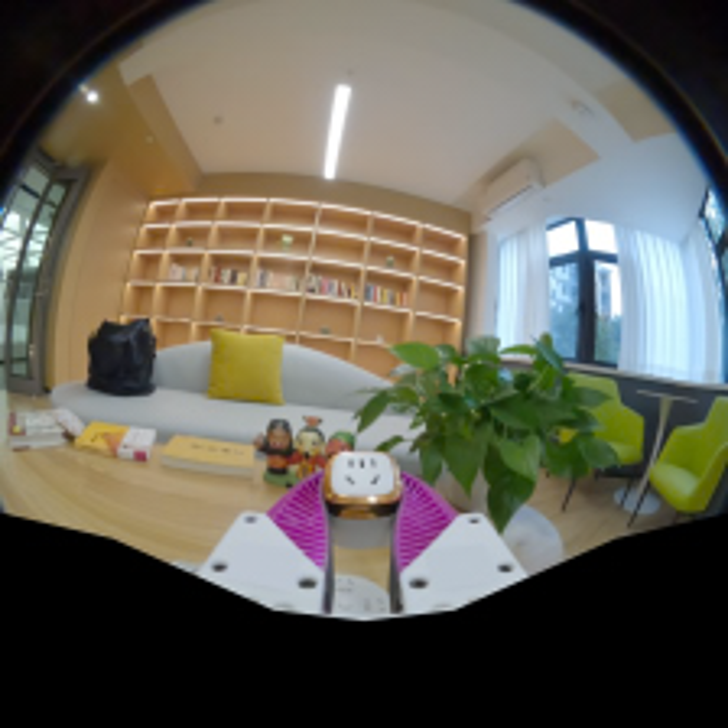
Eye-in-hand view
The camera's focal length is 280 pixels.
Pixel <339, 186> is further than pixel <472, 469> by how much (centimeters)? A rough figure will do. Just the number. 230
Pixel <242, 138> is further than pixel <424, 355> by how much (centimeters)? A rough figure will do. Just the number. 136
Pixel <271, 229> is further than pixel <362, 570> by how much (centimeters)? A rough figure will do. Just the number. 229
